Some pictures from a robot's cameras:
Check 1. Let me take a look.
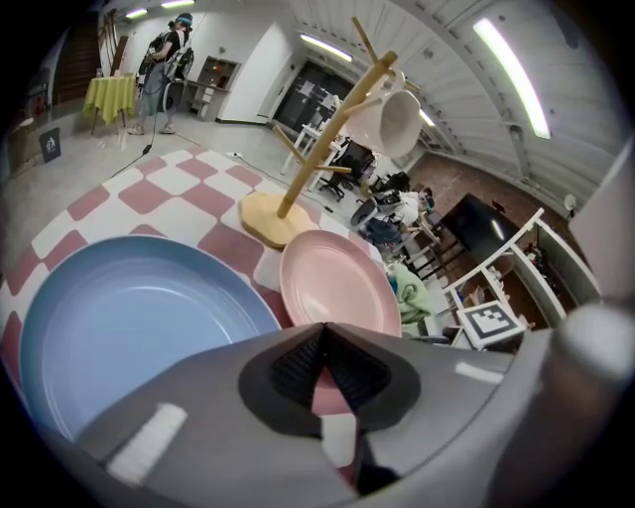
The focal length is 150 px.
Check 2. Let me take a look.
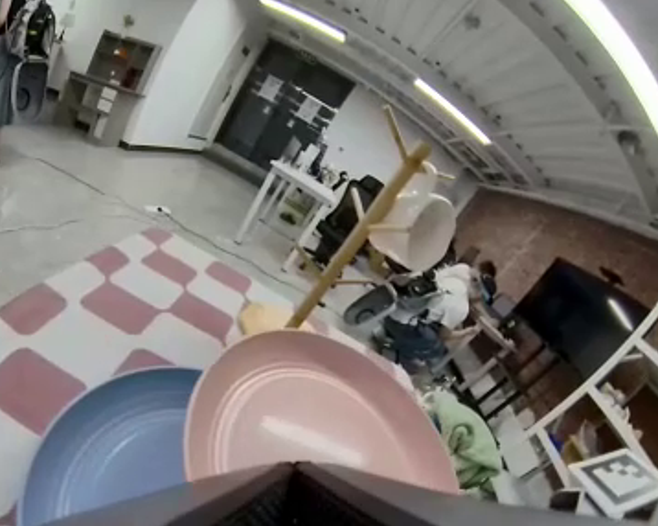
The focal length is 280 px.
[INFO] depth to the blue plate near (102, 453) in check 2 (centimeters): 12.6
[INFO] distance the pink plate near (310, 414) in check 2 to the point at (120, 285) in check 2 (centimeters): 28.6
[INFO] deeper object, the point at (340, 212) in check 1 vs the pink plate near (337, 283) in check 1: point at (340, 212) in check 1
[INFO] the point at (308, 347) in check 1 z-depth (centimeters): 8.4
